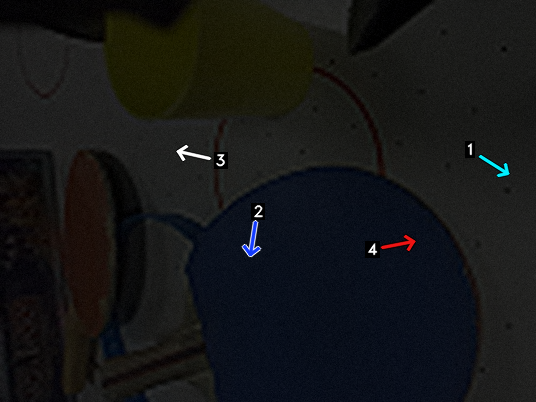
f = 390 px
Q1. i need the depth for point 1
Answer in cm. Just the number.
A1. 15.7

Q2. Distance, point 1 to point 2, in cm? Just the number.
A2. 13.7

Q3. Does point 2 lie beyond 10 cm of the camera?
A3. yep

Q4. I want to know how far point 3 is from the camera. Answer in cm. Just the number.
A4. 29.3

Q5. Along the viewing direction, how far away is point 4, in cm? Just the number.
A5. 17.3

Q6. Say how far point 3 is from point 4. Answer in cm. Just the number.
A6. 18.7

